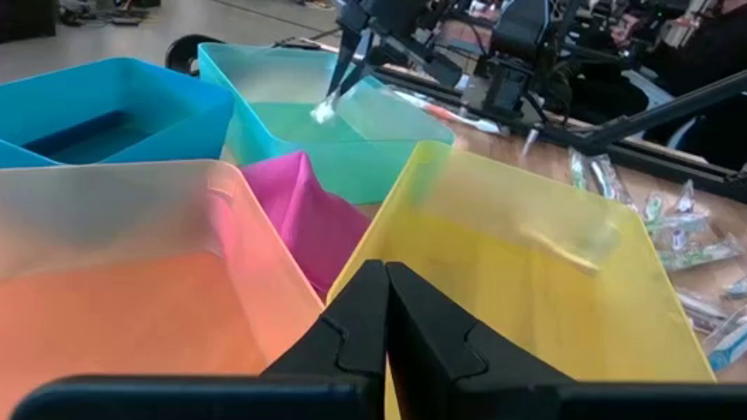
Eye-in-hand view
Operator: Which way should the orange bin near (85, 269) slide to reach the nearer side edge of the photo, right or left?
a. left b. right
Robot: a.
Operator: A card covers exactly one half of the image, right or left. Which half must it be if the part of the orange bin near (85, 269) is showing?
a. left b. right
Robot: b.
